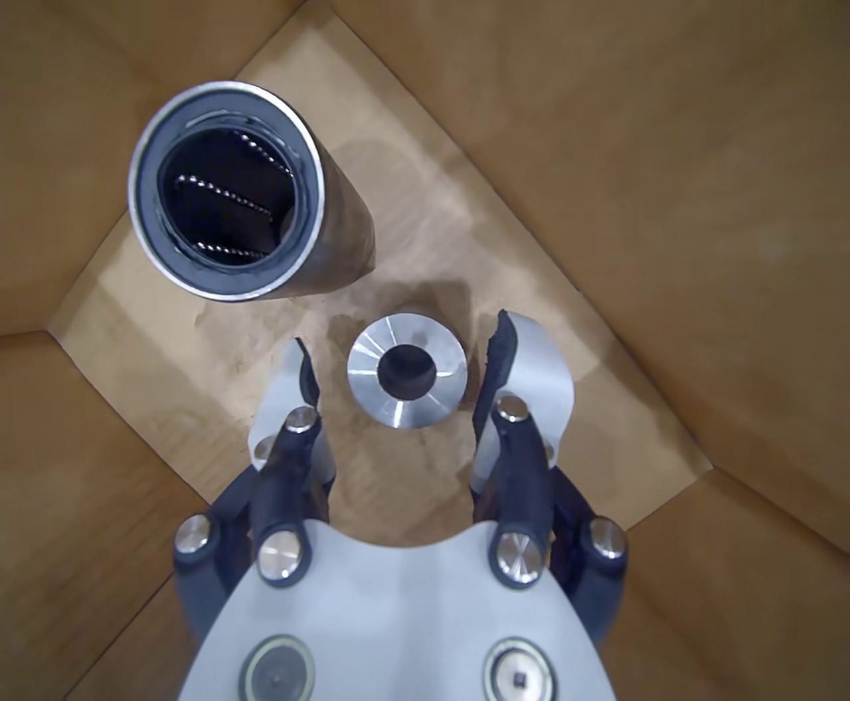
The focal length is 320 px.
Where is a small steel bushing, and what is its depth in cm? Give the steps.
Position in the image: (406, 380)
Edge pixels: (347, 370), (467, 370)
Span in the image = 467 - 347 = 120 px
Actual span ~ 3.7 cm
Distance = focal length * actual span / span in the image = 320 * 3.7 / 120 = 9.9 cm
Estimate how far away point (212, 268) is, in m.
0.077
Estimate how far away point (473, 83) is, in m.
0.088
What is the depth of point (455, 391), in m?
0.097
